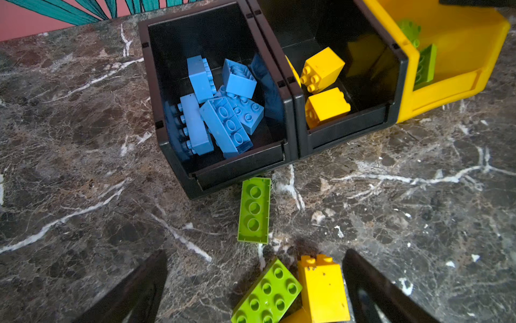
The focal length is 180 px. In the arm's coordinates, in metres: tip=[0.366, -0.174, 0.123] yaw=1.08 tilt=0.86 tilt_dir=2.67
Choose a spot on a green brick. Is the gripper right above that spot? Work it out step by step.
Green brick: at (255, 201)
Going straight down, the gripper lands at: (252, 248)
Error right in the picture ≈ 0.003 m
Error up in the picture ≈ 0.045 m
Picture right, in the arm's axes = (cos(yaw), sin(yaw)) = (cos(1.08), sin(1.08)) = (0.471, 0.882)
Picture up, in the arm's axes = (-sin(yaw), cos(yaw)) = (-0.882, 0.471)
Move = error right × picture right + error up × picture up = 0.003 × (0.471, 0.882) + 0.045 × (-0.882, 0.471) = (-0.038, 0.024) m
Goal = tip + move = (0.366, -0.174) + (-0.038, 0.024) = (0.328, -0.150) m
Length of the move = √((-0.038)² + 0.024²) = 0.045 m
Lined up (within 0.02 m)? 0.045 ≥ 0.02, so no
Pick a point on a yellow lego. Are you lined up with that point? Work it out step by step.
Yellow lego: at (325, 64)
Going straight down, the gripper lands at: (252, 248)
Error right in the picture ≈ 0.093 m
Error up in the picture ≈ 0.196 m
Picture right, in the arm's axes = (cos(yaw), sin(yaw)) = (cos(1.08), sin(1.08)) = (0.471, 0.882)
Picture up, in the arm's axes = (-sin(yaw), cos(yaw)) = (-0.882, 0.471)
Move = error right × picture right + error up × picture up = 0.093 × (0.471, 0.882) + 0.196 × (-0.882, 0.471) = (-0.129, 0.174) m
Goal = tip + move = (0.366, -0.174) + (-0.129, 0.174) = (0.237, 0.000) m
Length of the move = √((-0.129)² + 0.174²) = 0.217 m
Lined up (within 0.02 m)? 0.217 ≥ 0.02, so no
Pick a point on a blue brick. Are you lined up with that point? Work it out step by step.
Blue brick: at (224, 126)
Going straight down, the gripper lands at: (252, 248)
Error right in the picture ≈ -0.029 m
Error up in the picture ≈ 0.116 m
Picture right, in the arm's axes = (cos(yaw), sin(yaw)) = (cos(1.08), sin(1.08)) = (0.471, 0.882)
Picture up, in the arm's axes = (-sin(yaw), cos(yaw)) = (-0.882, 0.471)
Move = error right × picture right + error up × picture up = -0.029 × (0.471, 0.882) + 0.116 × (-0.882, 0.471) = (-0.116, 0.029) m
Goal = tip + move = (0.366, -0.174) + (-0.116, 0.029) = (0.250, -0.145) m
Length of the move = √((-0.116)² + 0.029²) = 0.120 m
Lined up (within 0.02 m)? 0.120 ≥ 0.02, so no
